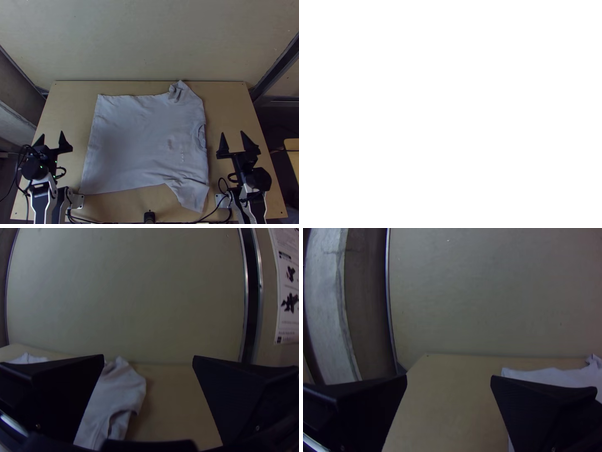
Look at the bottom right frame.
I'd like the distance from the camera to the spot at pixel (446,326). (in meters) It's 0.578 meters away.
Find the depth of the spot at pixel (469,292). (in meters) I'd say 0.520 meters.
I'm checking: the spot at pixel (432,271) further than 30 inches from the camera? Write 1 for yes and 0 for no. 0
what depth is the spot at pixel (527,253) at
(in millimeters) Maybe 427 millimeters.
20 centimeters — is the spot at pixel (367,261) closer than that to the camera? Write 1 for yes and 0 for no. 0
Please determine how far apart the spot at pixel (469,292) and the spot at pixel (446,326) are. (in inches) 6.5 inches
